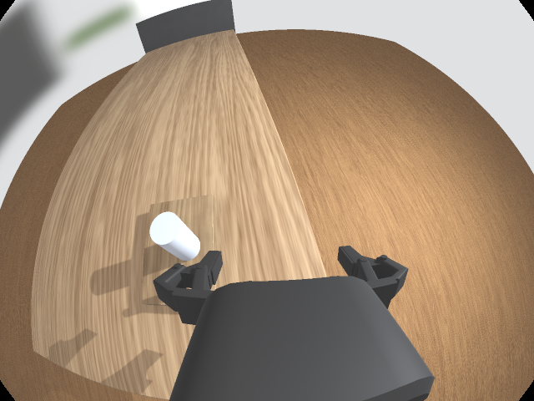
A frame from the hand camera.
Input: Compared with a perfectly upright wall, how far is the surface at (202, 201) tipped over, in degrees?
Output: 90°
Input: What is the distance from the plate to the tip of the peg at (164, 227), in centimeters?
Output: 6.1 centimeters
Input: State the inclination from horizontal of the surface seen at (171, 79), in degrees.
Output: 0°
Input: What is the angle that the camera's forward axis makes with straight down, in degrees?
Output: 31°
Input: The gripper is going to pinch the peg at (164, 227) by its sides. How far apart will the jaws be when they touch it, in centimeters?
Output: 3.7 centimeters
